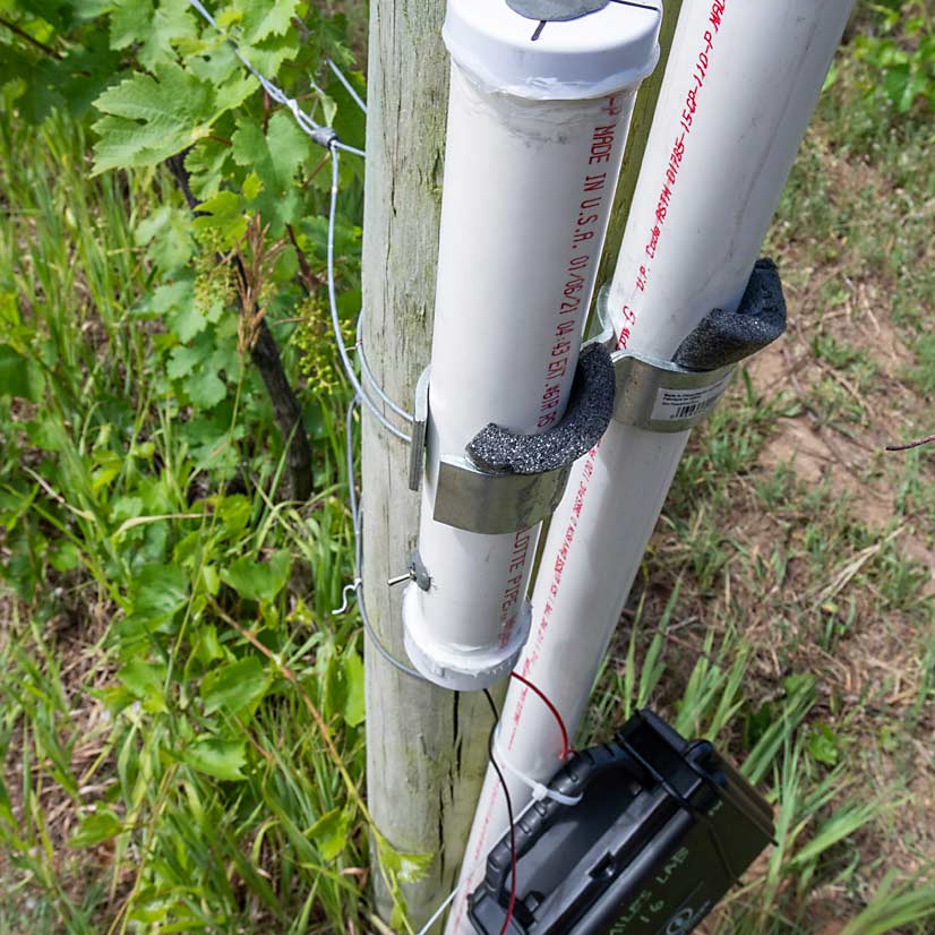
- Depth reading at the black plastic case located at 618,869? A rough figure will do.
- 684 millimetres.
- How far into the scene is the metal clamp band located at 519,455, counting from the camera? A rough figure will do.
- 464 millimetres.
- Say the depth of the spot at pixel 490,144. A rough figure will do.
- 389 millimetres.
